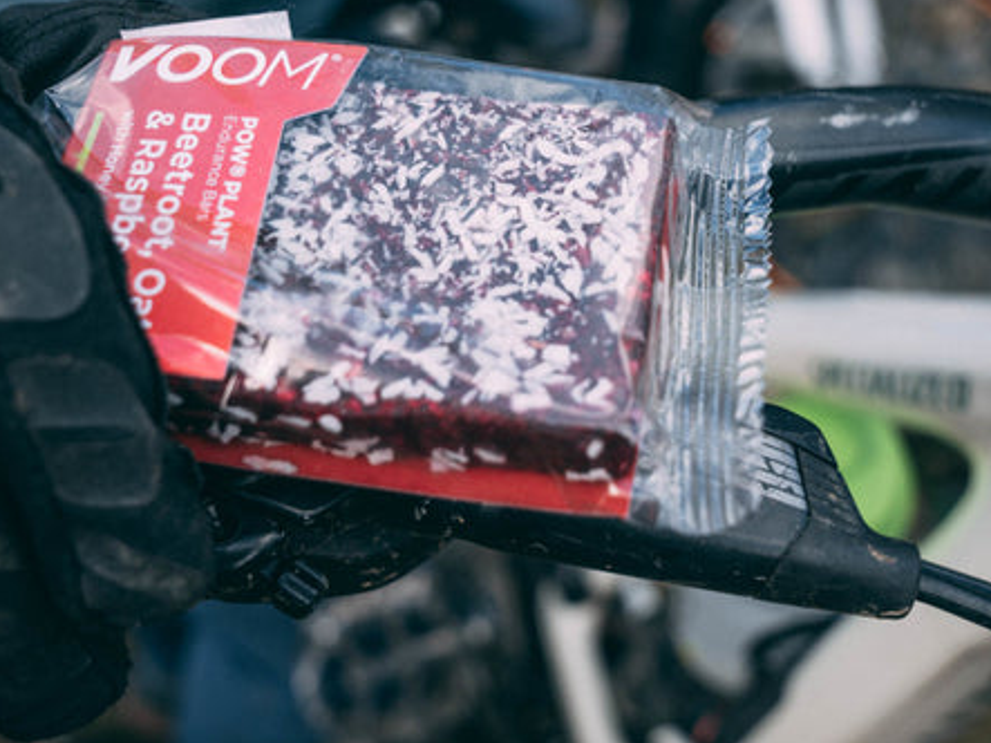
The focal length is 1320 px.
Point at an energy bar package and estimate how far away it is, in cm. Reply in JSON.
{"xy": [439, 267], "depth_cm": 23.3}
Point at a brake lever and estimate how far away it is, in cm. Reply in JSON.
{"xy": [723, 558], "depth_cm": 24.6}
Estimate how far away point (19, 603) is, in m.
0.233
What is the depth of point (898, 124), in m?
0.308
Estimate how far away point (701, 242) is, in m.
0.257
